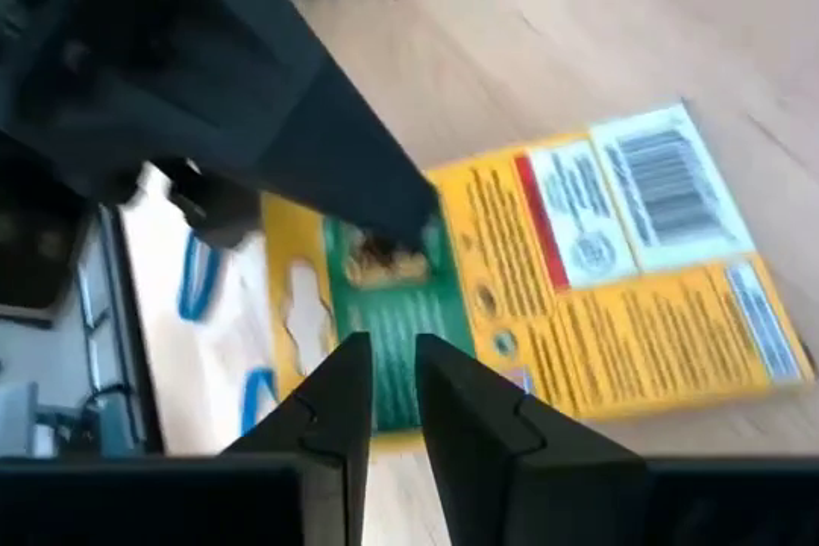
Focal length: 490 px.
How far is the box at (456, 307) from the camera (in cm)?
11.9
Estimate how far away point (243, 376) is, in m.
0.228
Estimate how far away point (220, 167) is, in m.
0.099
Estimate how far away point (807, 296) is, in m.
0.109
